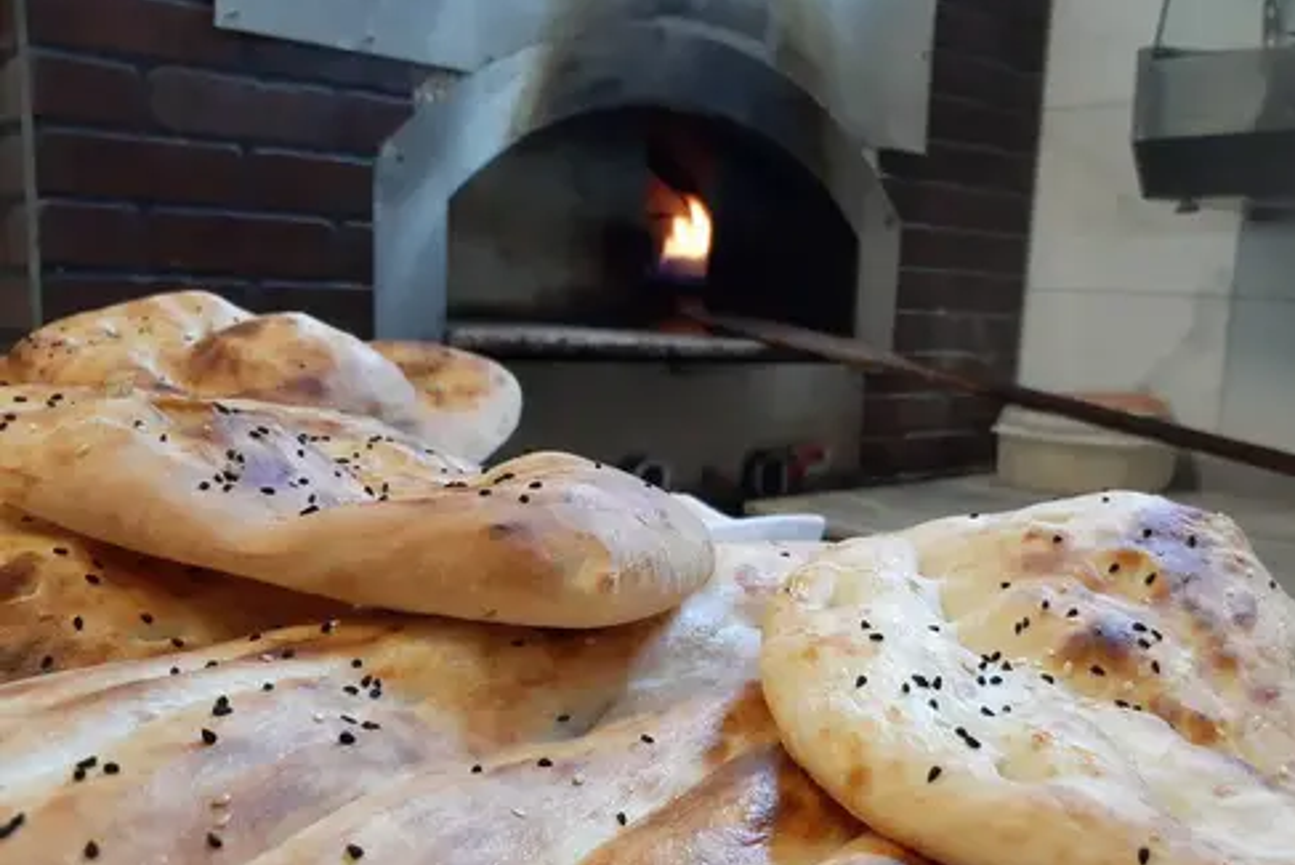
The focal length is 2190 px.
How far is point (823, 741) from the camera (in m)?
1.656
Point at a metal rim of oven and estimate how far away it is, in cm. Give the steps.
Pixel: (596, 89)
Endpoints: (378, 169), (862, 147)
Size in pixels = sqrt((862 - 378)**2 + (169 - 147)**2) = 484 px
True size ~ 69.0 cm
Depth = focal length * true size / size in pixels = 2190 * 69.0 / 484 = 312.2 cm
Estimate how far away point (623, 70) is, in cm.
316.9
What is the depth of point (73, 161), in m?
2.703
